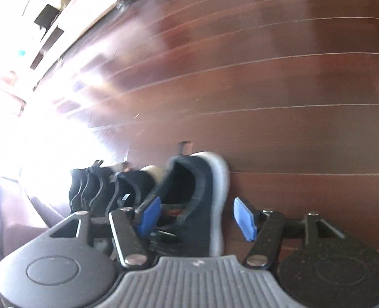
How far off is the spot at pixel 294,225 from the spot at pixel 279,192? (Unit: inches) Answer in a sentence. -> Between the spot at pixel 279,192 and the spot at pixel 294,225, the distance is 7.2 in.
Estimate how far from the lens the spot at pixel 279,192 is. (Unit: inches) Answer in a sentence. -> The camera sees the spot at pixel 279,192 at a depth of 9.7 in.
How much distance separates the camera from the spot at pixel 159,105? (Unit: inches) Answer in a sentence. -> The camera's distance to the spot at pixel 159,105 comes out to 14.4 in.
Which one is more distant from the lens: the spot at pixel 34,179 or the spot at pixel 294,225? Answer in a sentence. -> When the spot at pixel 34,179 and the spot at pixel 294,225 are compared by camera distance, the farther is the spot at pixel 34,179.
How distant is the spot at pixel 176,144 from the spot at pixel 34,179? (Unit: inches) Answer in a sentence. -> The real-world distance between the spot at pixel 34,179 and the spot at pixel 176,144 is approximately 25.8 in.
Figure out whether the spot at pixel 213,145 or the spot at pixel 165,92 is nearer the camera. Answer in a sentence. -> Weighing the spot at pixel 165,92 against the spot at pixel 213,145 for camera distance, the nearer is the spot at pixel 213,145.
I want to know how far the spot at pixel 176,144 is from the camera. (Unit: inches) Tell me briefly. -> The spot at pixel 176,144 sits 12.9 in from the camera.
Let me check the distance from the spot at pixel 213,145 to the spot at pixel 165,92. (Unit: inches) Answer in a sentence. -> A straight line from the spot at pixel 213,145 to the spot at pixel 165,92 would be 5.8 in long.
